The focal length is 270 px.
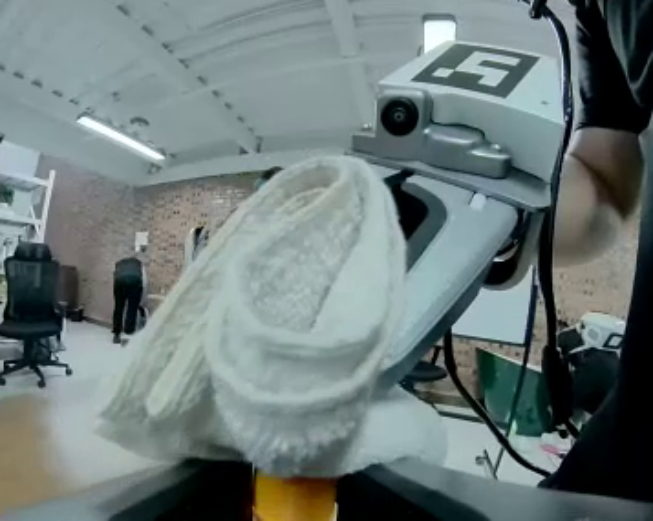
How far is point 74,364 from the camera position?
188.6cm

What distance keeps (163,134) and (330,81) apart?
2.352 metres

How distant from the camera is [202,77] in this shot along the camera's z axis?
7.659 ft

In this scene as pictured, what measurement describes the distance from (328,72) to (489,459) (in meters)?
3.330

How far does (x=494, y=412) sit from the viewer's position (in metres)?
2.033

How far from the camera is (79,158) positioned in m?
2.883

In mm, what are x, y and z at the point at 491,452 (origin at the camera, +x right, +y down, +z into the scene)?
(1273, 1350, 1602)

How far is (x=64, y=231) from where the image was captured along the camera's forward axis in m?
4.171

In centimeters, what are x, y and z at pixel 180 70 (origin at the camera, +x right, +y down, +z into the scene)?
(-121.4, -173.9, 208.8)

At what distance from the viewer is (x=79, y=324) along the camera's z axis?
339.1 centimetres

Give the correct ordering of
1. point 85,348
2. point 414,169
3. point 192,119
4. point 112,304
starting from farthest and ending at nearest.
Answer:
1. point 112,304
2. point 192,119
3. point 85,348
4. point 414,169

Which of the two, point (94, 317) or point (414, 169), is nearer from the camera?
point (414, 169)

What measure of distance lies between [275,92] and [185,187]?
1.925 meters

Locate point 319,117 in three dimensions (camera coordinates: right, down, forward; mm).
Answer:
(-58, -1593, 3022)

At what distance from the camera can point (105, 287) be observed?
3.691 meters

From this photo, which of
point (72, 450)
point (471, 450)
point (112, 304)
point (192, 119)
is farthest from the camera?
point (112, 304)

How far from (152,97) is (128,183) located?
1.820 metres

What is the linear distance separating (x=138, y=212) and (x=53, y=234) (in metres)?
2.689

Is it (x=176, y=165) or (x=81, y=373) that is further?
(x=176, y=165)

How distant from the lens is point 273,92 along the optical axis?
2.627 m

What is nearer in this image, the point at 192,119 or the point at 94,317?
the point at 192,119

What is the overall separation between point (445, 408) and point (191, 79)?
391.2cm

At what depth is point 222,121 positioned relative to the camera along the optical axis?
9.291 ft
